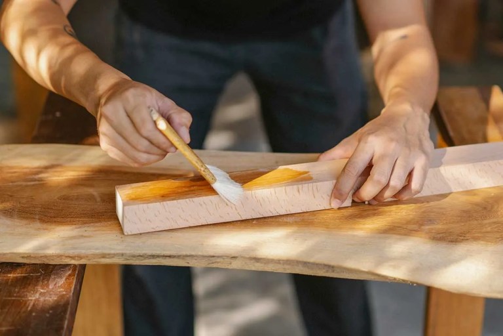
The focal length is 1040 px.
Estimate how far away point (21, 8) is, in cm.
159.4
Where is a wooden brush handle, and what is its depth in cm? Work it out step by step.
Pixel: (182, 146)
Edges: (150, 109), (214, 182)
Size in pixels = sqrt((214 - 150)^2 + (182 - 109)^2) = 97 px
True size: about 12.7 cm
Depth = focal length * true size / size in pixels = 1040 * 12.7 / 97 = 136.2 cm
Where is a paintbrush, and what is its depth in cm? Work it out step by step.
Pixel: (203, 168)
Edges: (149, 107), (238, 200)
Size in pixels = sqrt((238 - 149)^2 + (200 - 107)^2) = 129 px
True size: about 17.2 cm
Depth = focal length * true size / size in pixels = 1040 * 17.2 / 129 = 138.7 cm
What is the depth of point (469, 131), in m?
1.75
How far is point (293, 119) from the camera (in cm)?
180.8
